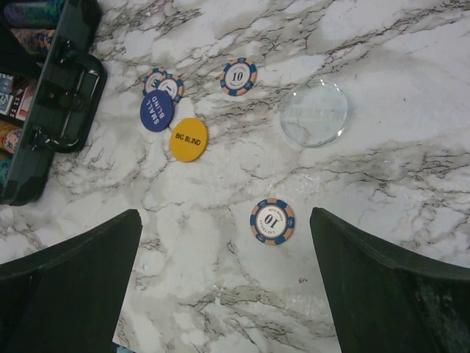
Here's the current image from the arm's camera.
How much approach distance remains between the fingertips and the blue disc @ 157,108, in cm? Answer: The blue disc @ 157,108: 19.1 cm.
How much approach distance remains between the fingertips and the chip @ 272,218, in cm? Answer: The chip @ 272,218: 5.2 cm.
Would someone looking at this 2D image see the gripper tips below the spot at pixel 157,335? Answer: No.
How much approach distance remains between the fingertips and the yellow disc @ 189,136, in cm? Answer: The yellow disc @ 189,136: 14.8 cm.
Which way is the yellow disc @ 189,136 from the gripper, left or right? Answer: The answer is left.
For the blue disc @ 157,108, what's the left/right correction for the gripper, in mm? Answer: Something like 83 mm to the left.
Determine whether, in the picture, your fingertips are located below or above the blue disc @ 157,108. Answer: The fingertips appear below the blue disc @ 157,108 in the picture.
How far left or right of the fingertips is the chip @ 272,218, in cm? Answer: 3.7 cm to the right, roughly.
